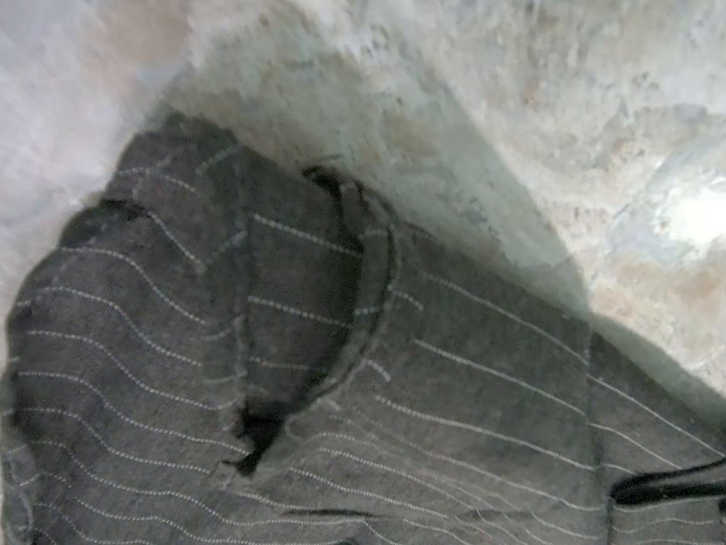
Order point [561, 256] and point [345, 541] by distance to the camera: which is closest? -> Point [561, 256]
how far away is point [217, 82] from the camera in this shot
I need it in millimetres. Don't use digits. -> Eighty-seven millimetres
How far from the camera would you say point [505, 72] is in millimetres? Don't use digits. -> Eighty-six millimetres
How far back from the lens is point [724, 39] in millimetres? Don't use digits. -> Eighty-two millimetres
Estimate, in the real 3D scene, the distance from point [217, 82] to point [293, 170]. I need it in millimetres. Don't use digits. -> Nineteen millimetres
Guess how far point [710, 177] is from the lens. I need it in millimetres. Don't use digits. -> Ninety-six millimetres
how far apart point [724, 39] and point [505, 72]
I need it in millimetres. Don't use digits. -> Forty-five millimetres
What distance separates point [293, 170] from the camera in millimetres? Don't use digits. -> Ninety-five millimetres
